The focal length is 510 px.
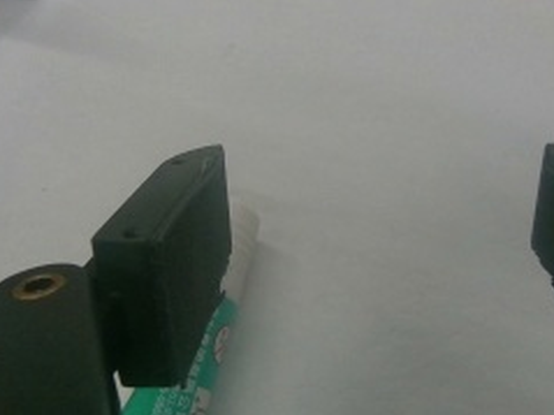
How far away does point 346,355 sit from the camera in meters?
0.139

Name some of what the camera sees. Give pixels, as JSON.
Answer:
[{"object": "green-and-white glue stick", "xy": [205, 367]}]

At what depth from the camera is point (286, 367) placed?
14.0 cm

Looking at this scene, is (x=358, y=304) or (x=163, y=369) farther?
(x=358, y=304)

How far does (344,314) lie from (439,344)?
1.09 inches

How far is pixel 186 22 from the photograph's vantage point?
20.5 cm

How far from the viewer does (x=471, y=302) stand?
141mm

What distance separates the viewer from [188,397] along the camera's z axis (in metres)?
0.122

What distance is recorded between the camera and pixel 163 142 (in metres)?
0.178

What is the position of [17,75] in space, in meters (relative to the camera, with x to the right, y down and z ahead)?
(-0.095, -0.049, 0.199)

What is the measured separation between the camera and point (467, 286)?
0.144 m

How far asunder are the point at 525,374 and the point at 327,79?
0.385ft

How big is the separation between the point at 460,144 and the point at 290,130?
5.9 centimetres

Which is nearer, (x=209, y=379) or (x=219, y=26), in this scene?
(x=209, y=379)

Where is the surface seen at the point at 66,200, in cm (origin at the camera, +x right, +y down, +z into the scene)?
(-6.6, -0.3, 17.1)

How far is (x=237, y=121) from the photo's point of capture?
179mm

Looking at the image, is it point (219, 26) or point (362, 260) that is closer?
point (362, 260)

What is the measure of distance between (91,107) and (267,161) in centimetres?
6.8
